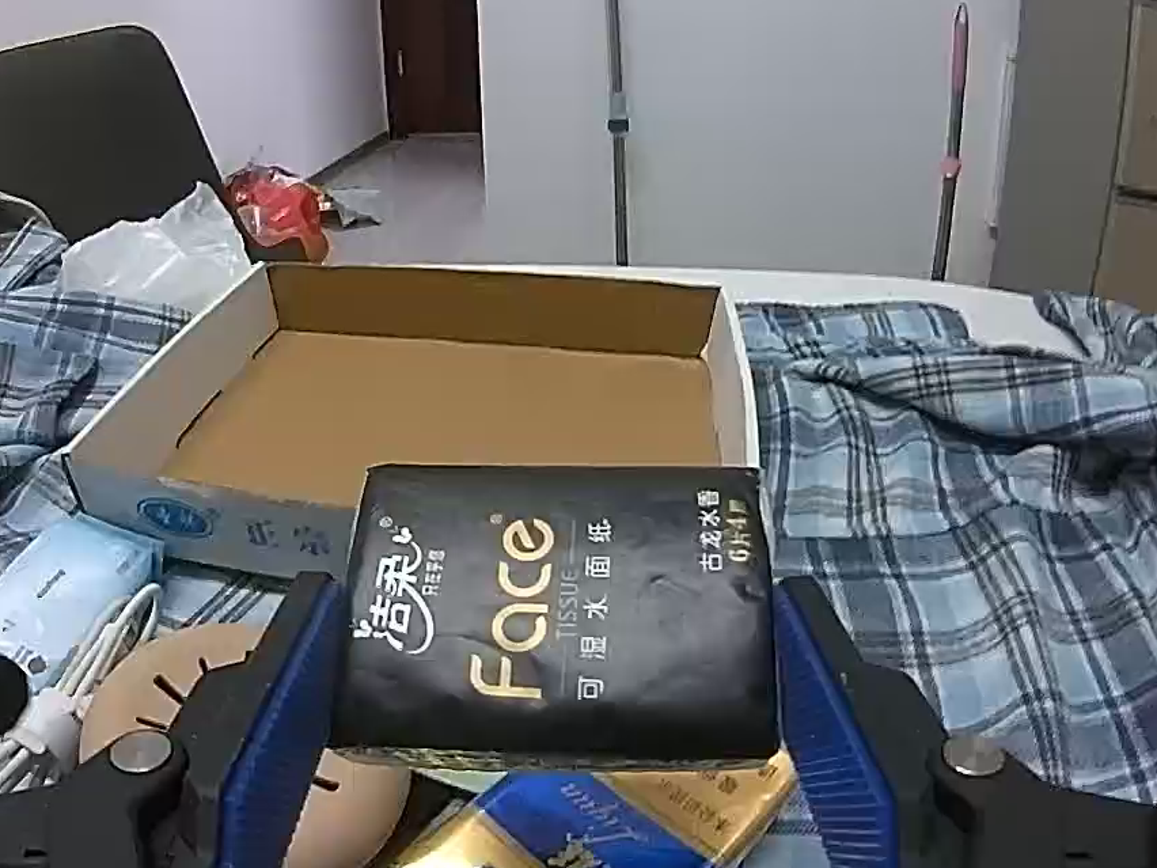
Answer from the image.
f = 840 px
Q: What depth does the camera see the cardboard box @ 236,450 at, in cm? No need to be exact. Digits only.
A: 34
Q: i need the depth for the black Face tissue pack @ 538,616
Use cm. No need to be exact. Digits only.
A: 11
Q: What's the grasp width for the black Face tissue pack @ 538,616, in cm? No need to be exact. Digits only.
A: 6
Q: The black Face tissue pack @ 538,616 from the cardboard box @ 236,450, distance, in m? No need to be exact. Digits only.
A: 0.26
